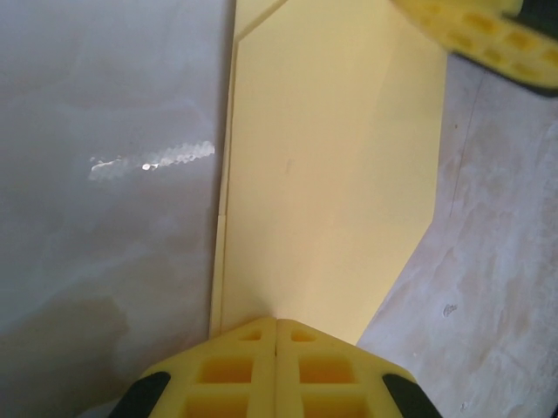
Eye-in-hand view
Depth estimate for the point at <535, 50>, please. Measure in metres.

0.096 m.

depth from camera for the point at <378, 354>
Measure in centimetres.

13.1 cm.

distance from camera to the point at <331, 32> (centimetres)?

9.5 cm.

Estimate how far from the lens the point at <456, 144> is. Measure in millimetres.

147 mm.

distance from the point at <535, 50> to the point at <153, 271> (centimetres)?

11.8 cm.

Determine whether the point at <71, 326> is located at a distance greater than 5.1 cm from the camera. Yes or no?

Yes.

